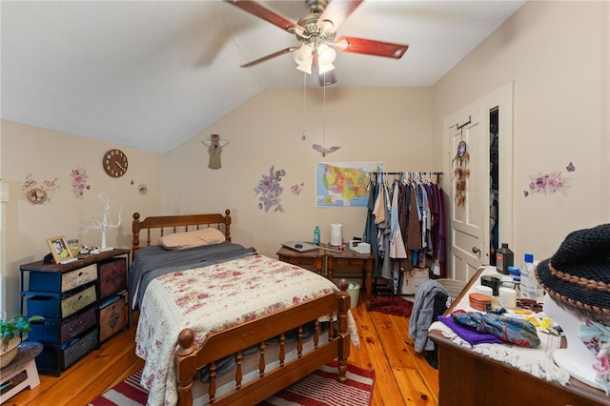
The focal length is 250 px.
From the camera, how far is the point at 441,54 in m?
2.46

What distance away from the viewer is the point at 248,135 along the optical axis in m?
3.39

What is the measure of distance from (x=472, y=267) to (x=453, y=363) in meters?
1.77

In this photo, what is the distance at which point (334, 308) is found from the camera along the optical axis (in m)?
1.72

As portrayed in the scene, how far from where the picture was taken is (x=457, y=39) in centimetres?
221

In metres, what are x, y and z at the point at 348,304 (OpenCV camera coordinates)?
(0.30, 0.71, 1.73)

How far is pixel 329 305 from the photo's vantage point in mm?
1694

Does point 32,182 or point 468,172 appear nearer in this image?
point 32,182

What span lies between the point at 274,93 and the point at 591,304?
11.3 feet

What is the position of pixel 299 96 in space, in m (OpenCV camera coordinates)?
(-0.07, -1.44, 3.34)

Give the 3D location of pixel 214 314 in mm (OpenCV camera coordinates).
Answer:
(-490, 609, 1344)

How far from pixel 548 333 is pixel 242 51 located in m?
2.85

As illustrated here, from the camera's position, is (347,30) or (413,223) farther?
(413,223)

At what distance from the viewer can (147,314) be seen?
1.68 m

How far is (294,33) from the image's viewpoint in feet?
5.29

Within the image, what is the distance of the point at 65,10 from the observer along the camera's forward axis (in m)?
1.38

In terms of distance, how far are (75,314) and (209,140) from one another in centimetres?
230

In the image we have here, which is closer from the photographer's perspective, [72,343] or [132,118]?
[72,343]

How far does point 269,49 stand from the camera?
7.60 feet

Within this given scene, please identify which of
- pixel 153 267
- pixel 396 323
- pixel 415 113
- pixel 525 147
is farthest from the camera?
pixel 415 113

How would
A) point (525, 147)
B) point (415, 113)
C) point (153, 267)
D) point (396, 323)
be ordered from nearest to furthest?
point (525, 147), point (153, 267), point (396, 323), point (415, 113)

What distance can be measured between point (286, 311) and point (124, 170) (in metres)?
2.53

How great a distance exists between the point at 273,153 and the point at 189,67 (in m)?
1.42
